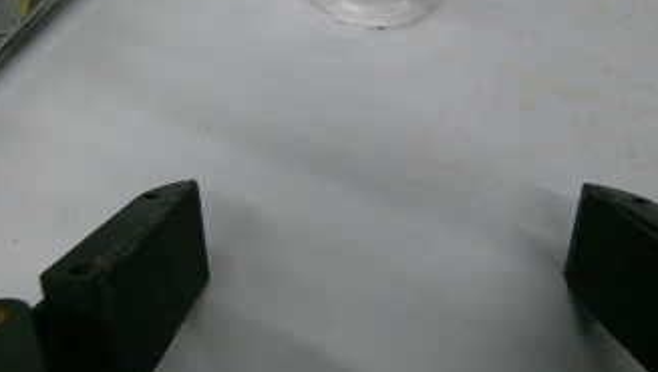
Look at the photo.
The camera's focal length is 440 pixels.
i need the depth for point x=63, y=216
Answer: About 11.0 cm from the camera.
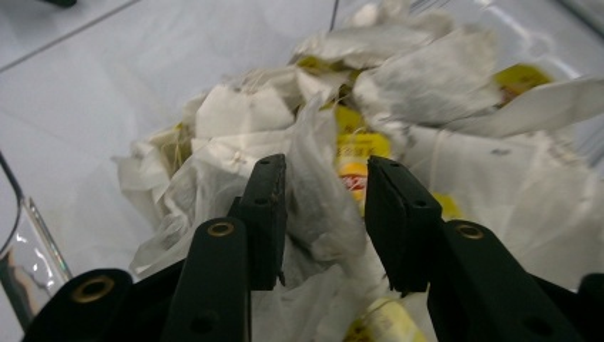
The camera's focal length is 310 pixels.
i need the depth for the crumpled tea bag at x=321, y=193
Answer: About 9.5 cm from the camera.
